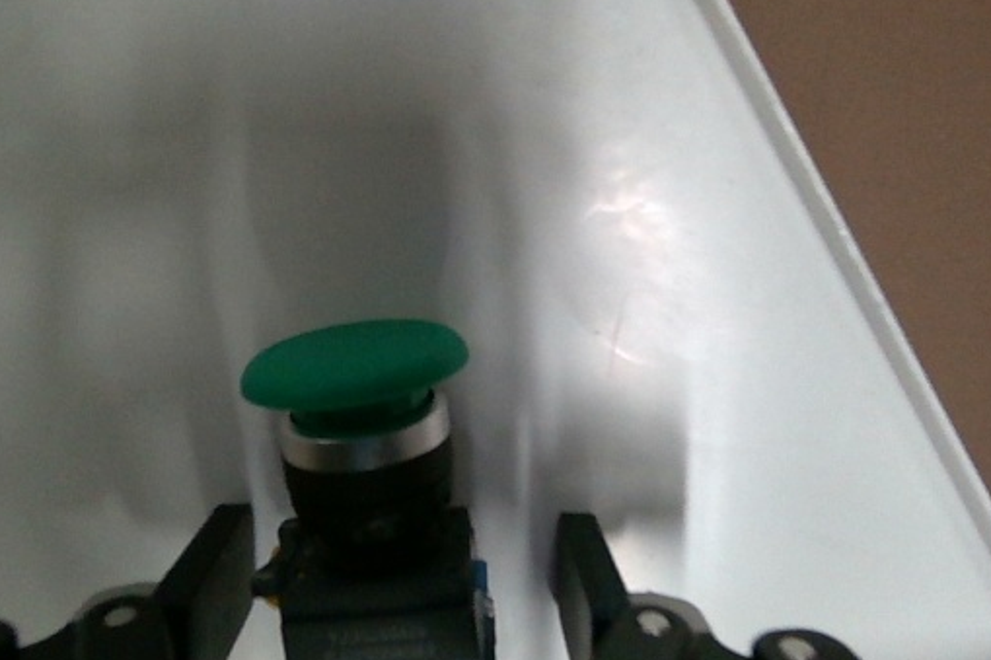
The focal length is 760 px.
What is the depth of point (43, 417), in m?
0.16
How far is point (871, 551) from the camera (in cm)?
16.8
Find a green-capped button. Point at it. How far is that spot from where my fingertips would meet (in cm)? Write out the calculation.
Where the fingertips would meet: at (410, 544), depth ~ 16.4 cm
Green-capped button: at (359, 378), depth ~ 12.2 cm
Forward = object depth - fingertip depth = 12.2 - 16.4 = -4.2 cm
Right of the fingertips ~ -0.6 cm
Down from the fingertips ~ -4.2 cm
Total distance = sqrt(forward**2 + right**2 + down**2) = sqrt((-4.2)**2 + (-0.6)**2 + (-4.2)**2) = 6.0 cm
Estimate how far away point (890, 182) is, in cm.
20.4
